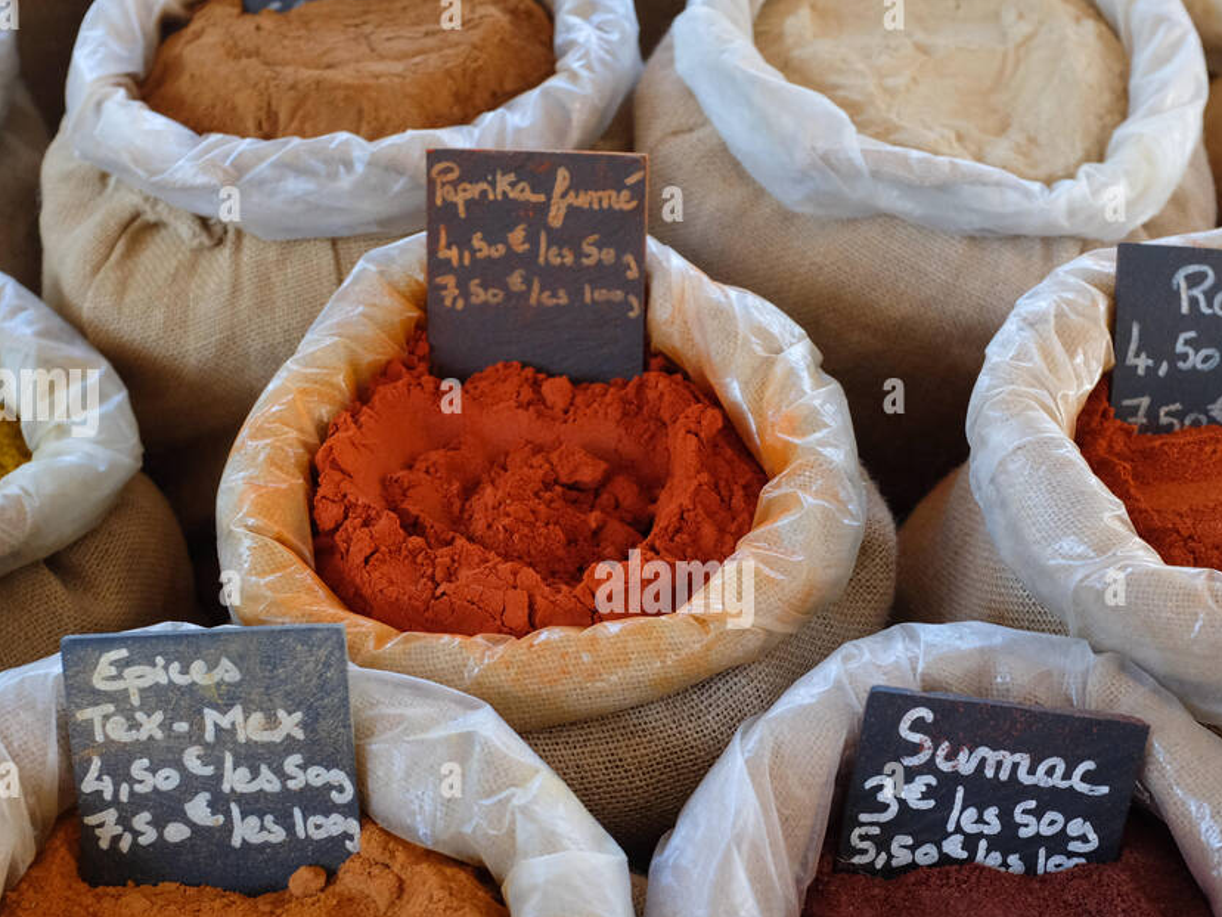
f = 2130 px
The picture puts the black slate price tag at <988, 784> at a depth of 34.9 in.
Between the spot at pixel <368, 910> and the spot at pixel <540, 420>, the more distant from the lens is the spot at pixel <540, 420>.
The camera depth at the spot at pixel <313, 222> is 43.7 in.
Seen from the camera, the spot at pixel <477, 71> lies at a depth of 46.3 in.
